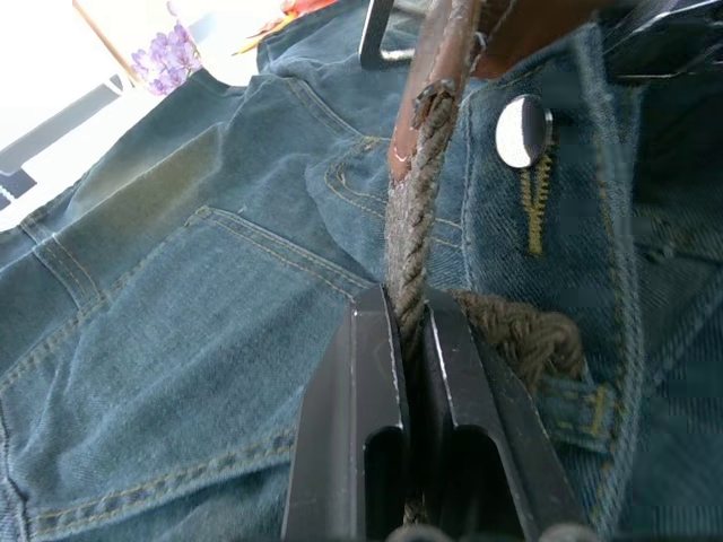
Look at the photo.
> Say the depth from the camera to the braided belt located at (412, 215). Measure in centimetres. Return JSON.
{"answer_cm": 7.3}
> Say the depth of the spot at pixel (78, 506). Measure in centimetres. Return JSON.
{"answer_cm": 14.8}
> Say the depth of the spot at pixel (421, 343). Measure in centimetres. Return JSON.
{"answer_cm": 7.6}
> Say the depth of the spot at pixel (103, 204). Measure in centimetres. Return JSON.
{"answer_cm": 28.0}
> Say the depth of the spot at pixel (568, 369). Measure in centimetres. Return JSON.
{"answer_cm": 8.8}
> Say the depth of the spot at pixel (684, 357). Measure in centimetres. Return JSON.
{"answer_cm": 10.0}
